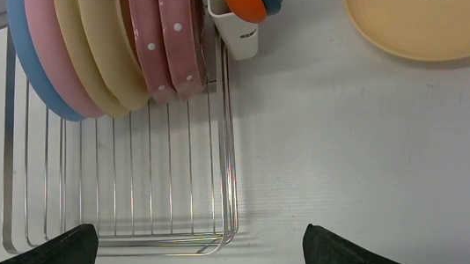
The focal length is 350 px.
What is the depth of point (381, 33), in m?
0.39
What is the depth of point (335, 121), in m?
0.40
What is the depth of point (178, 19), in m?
0.30
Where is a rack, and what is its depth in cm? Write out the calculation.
Position in the image: (149, 175)
Opposite edges: (5, 142), (233, 138)
Apparent size = sqrt((233 - 5)^2 + (142 - 138)^2) = 228 px
Real size ≈ 30.6 cm
Distance from the camera = focal length * real size / apparent size = 350 * 30.6 / 228 = 47.0 cm
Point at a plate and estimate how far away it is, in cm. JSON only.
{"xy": [418, 16], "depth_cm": 37.3}
